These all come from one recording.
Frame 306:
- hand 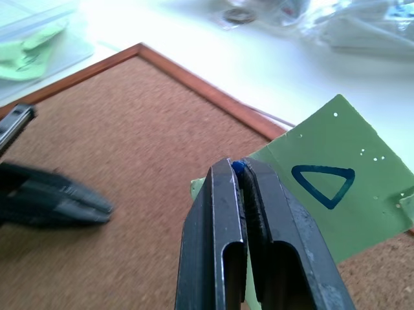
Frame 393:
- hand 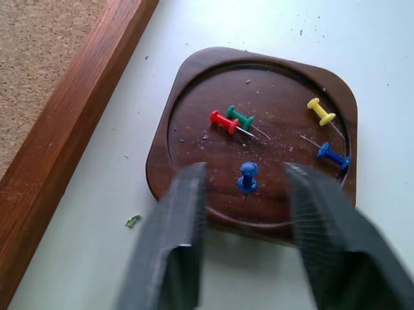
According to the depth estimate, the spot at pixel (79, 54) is thirteen centimetres from the camera.
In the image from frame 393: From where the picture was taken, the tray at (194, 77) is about thirteen centimetres away.
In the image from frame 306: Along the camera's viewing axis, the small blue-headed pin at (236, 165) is ten centimetres out.
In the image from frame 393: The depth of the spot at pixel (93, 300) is ten centimetres.
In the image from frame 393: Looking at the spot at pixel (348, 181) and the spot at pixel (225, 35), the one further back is the spot at pixel (225, 35).
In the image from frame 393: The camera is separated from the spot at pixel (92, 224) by eleven centimetres.
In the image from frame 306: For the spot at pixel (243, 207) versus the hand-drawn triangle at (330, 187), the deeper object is the hand-drawn triangle at (330, 187).
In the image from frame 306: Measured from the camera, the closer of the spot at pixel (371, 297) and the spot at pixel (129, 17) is the spot at pixel (371, 297).
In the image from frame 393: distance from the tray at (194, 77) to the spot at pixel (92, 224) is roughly eight centimetres
